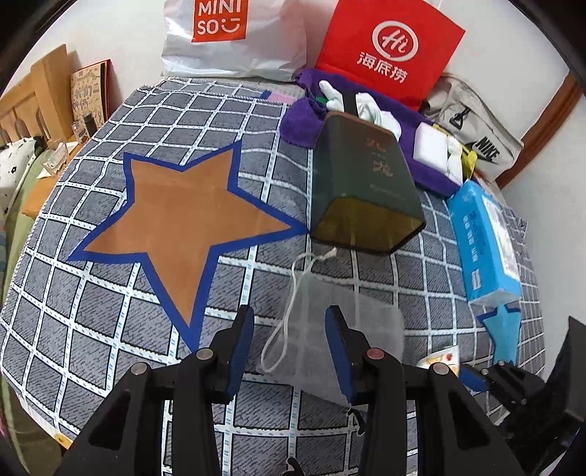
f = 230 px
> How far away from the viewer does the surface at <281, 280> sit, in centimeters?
Looks like 16.3 cm.
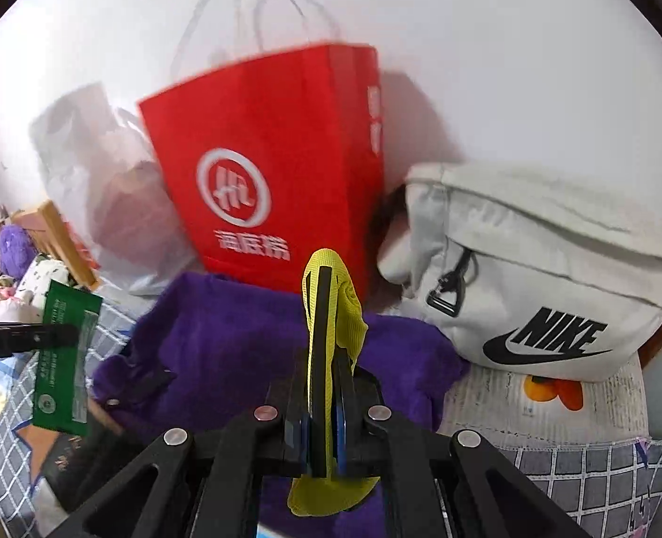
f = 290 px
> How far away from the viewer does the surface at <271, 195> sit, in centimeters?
Looks like 24.9 cm.
